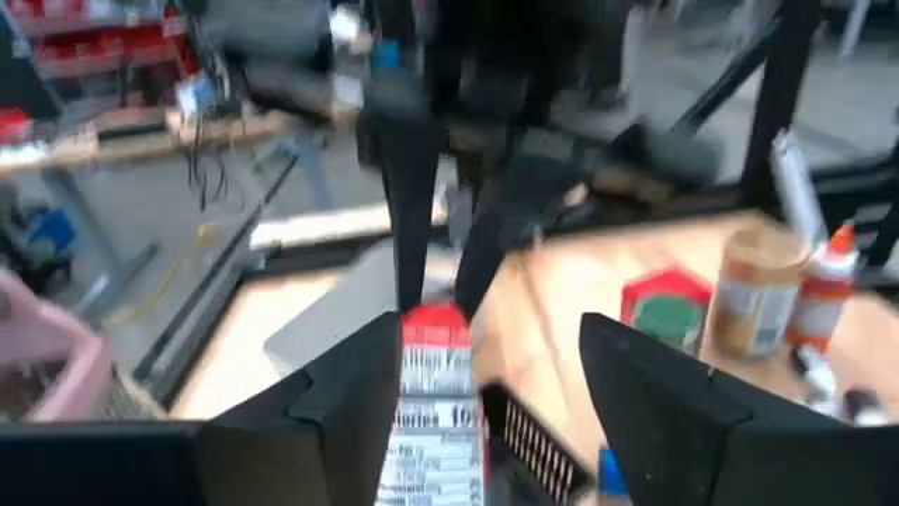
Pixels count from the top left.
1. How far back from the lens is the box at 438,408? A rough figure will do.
0.14m
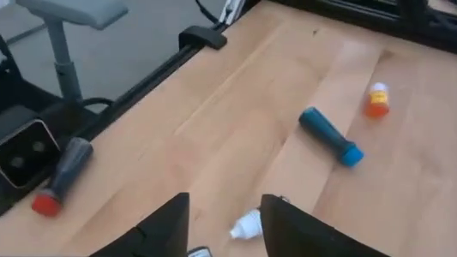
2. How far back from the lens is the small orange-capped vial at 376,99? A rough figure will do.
0.28m
